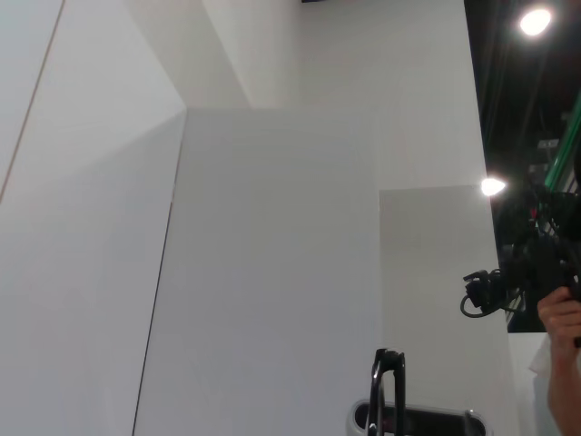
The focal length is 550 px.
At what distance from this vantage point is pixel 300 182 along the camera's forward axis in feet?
3.335

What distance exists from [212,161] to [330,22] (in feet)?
5.384

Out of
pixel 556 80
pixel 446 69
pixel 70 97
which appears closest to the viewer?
pixel 70 97

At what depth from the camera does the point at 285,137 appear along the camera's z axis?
1.062 meters

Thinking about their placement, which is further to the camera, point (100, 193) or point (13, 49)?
point (100, 193)

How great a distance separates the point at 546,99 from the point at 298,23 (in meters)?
1.937

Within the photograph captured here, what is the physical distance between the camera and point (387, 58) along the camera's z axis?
2.309m

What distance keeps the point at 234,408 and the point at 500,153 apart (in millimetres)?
3636

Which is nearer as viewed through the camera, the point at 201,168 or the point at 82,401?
the point at 82,401

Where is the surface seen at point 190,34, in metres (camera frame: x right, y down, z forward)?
(-0.208, -0.413, 1.229)

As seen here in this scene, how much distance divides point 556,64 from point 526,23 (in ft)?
1.944

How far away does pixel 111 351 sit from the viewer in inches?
32.23

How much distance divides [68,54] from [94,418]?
1.617ft

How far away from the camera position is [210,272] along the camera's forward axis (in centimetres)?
96.7

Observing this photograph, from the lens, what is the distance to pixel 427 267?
1796 millimetres

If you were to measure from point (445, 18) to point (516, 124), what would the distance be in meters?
1.684

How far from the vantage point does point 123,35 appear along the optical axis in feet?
2.877

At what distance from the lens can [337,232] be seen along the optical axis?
3.149 ft

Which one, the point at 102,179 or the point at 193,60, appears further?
the point at 193,60

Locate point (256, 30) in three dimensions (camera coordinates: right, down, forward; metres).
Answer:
(-0.089, -0.602, 1.755)

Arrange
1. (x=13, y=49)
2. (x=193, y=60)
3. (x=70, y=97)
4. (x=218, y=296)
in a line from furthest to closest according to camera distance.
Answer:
1. (x=193, y=60)
2. (x=218, y=296)
3. (x=70, y=97)
4. (x=13, y=49)

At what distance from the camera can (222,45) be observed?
4.720 ft

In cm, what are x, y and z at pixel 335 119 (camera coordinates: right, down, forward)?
(9.8, -19.6, 106.3)
